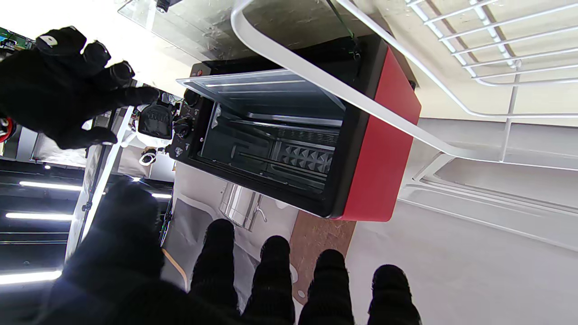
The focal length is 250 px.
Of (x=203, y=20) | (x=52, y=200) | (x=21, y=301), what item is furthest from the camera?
(x=52, y=200)

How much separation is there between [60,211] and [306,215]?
4.10 metres

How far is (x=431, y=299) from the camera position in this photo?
42.0 cm

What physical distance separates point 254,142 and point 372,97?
28.1 centimetres

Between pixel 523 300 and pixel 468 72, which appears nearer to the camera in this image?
pixel 468 72

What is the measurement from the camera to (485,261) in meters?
0.38

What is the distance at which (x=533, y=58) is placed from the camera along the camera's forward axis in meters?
0.21

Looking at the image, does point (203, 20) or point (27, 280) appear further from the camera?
point (27, 280)

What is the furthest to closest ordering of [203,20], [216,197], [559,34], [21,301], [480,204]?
[21,301]
[216,197]
[480,204]
[203,20]
[559,34]

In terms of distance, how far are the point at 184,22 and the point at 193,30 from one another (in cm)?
1.6

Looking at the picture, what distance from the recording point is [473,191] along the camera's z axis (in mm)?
404

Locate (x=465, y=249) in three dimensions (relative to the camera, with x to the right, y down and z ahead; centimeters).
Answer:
(31.1, 13.4, 40.2)

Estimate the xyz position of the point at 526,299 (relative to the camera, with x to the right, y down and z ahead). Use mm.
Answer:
(358, 189, 346)

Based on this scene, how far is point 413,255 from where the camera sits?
449mm

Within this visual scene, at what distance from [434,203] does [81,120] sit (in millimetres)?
550

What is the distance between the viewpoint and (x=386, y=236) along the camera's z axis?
0.48m

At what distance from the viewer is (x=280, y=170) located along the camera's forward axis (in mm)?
471

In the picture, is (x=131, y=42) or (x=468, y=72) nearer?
(x=468, y=72)

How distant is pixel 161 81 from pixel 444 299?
86.3cm

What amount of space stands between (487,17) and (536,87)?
12.9cm

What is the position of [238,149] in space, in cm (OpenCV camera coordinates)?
(-6.8, -3.3, 44.0)

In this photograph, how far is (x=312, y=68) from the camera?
0.15 m

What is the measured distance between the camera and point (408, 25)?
21.5 centimetres
